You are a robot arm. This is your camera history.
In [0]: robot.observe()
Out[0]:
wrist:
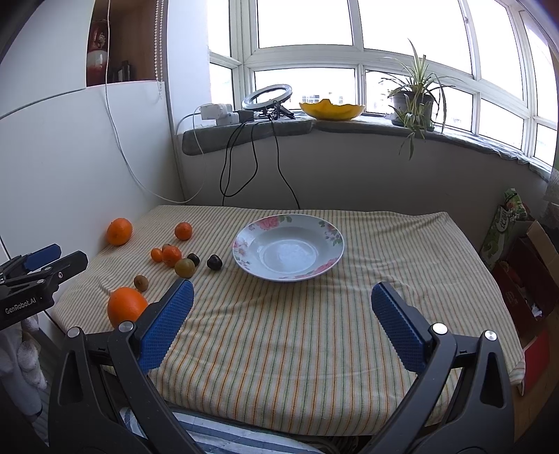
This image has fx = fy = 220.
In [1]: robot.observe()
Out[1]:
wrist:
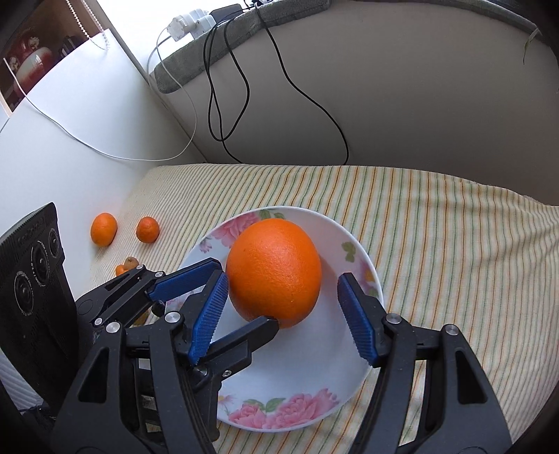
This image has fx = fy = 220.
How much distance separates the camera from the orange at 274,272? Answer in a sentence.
Seen from the camera, the orange at 274,272 lies at a depth of 4.5 inches.
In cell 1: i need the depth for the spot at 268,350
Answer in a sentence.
The camera is separated from the spot at 268,350 by 5.7 inches.
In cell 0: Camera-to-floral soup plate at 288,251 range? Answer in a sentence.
The floral soup plate at 288,251 appears at a camera distance of 14.2 inches.
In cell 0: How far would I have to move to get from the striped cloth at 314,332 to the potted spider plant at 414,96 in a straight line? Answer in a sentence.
The distance separating the striped cloth at 314,332 and the potted spider plant at 414,96 is roughly 22.0 inches.
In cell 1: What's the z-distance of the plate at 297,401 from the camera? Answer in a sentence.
The camera sees the plate at 297,401 at a depth of 4.0 inches.
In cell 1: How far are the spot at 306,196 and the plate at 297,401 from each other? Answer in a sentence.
distance from the spot at 306,196 to the plate at 297,401 is roughly 7.2 inches
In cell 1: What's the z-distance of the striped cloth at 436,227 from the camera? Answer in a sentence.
The striped cloth at 436,227 appears at a camera distance of 5.8 inches.
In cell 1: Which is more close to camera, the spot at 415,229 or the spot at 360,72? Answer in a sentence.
Looking at the spot at 415,229 and the spot at 360,72, the camera sits closer to the spot at 415,229.
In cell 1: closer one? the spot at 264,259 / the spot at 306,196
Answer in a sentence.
Comparing the spot at 264,259 and the spot at 306,196, the smaller distance from the camera belongs to the spot at 264,259.
